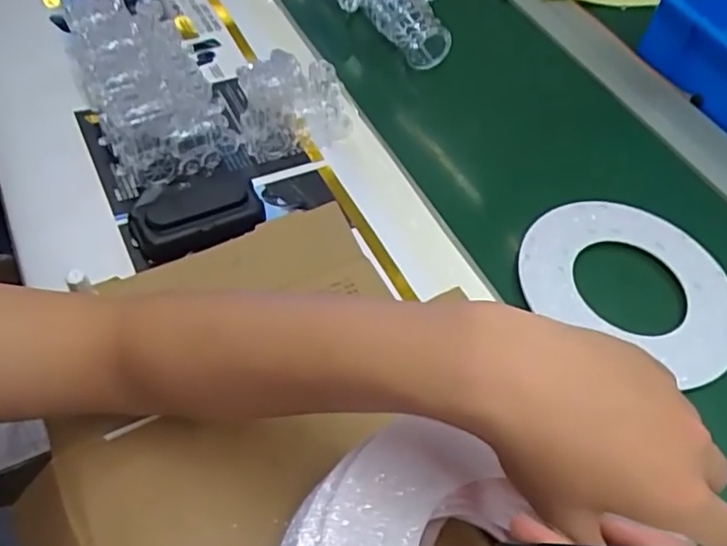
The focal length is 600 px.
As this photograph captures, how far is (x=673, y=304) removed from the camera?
53.3 centimetres

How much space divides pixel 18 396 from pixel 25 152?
0.399 metres

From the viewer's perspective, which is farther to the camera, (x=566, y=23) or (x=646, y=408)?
(x=566, y=23)

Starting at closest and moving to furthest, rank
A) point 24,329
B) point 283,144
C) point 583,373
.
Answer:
point 583,373 < point 24,329 < point 283,144

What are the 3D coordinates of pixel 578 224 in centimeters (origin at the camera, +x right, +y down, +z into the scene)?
(20.2, -4.5, 56.8)

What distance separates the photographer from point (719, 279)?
53.7 centimetres

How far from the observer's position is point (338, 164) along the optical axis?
23.17 inches

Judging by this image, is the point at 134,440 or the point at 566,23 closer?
the point at 134,440

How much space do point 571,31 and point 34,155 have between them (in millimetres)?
663

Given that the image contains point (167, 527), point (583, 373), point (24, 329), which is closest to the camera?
point (583, 373)

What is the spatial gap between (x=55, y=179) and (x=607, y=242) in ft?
1.822

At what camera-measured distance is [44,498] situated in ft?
1.304

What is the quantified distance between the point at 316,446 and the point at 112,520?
0.135m

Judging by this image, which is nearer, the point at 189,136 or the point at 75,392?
the point at 75,392

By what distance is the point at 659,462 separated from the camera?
0.782 ft

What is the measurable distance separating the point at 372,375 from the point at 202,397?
109mm

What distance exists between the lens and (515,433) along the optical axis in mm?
245

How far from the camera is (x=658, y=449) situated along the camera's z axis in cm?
24.0

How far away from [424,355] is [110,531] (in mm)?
246

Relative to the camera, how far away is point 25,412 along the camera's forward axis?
332mm

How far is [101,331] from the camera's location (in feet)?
1.095

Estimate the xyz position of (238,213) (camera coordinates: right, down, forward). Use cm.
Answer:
(-10.4, -5.0, 50.1)

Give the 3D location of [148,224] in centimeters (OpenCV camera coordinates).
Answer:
(-17.1, -3.8, 48.0)
